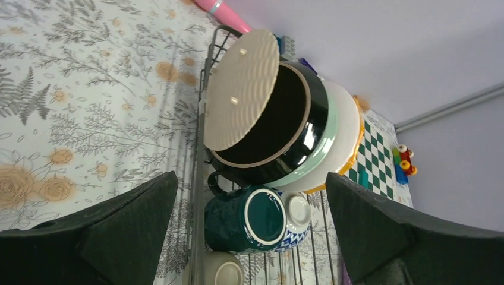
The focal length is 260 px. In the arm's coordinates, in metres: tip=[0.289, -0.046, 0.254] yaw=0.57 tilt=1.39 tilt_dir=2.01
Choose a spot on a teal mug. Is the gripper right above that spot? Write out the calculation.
Teal mug: at (245, 219)
Spot straight below the gripper: (135, 230)
Error right in the image ≈ 0.095 m
Error up in the image ≈ 0.009 m
Image right, in the arm's axes = (cos(yaw), sin(yaw)) = (cos(0.57), sin(0.57)) = (0.842, 0.540)
Image up, in the arm's axes = (-sin(yaw), cos(yaw)) = (-0.540, 0.842)
Move = error right · image right + error up · image up = 0.095 · (0.842, 0.540) + 0.009 · (-0.540, 0.842) = (0.075, 0.059) m
Target = tip + move = (0.289, -0.046) + (0.075, 0.059) = (0.364, 0.013) m
Length of the move = √(0.075² + 0.059²) = 0.095 m
Lined up (within 0.02 m)? 0.095 ≥ 0.02, so no
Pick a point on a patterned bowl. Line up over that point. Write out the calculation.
Patterned bowl: at (298, 210)
Spot straight below the gripper: (135, 230)
Error right in the image ≈ 0.220 m
Error up in the image ≈ 0.043 m
Image right, in the arm's axes = (cos(yaw), sin(yaw)) = (cos(0.57), sin(0.57)) = (0.842, 0.540)
Image up, in the arm's axes = (-sin(yaw), cos(yaw)) = (-0.540, 0.842)
Move = error right · image right + error up · image up = 0.220 · (0.842, 0.540) + 0.043 · (-0.540, 0.842) = (0.162, 0.155) m
Target = tip + move = (0.289, -0.046) + (0.162, 0.155) = (0.451, 0.109) m
Length of the move = √(0.162² + 0.155²) = 0.224 m
Lined up before the move (within 0.02 m)? 0.224 ≥ 0.02, so no
